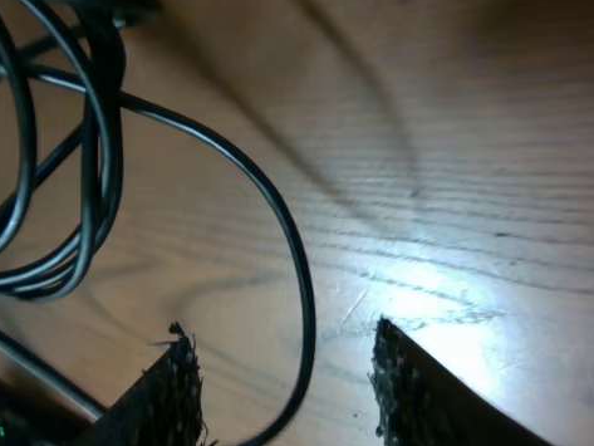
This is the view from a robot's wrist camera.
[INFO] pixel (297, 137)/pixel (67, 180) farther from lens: Pixel (67, 180)
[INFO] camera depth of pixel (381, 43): 161 millimetres
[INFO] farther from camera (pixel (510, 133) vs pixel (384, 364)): Pixel (510, 133)
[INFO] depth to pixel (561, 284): 164 millimetres
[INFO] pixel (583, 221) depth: 154 millimetres
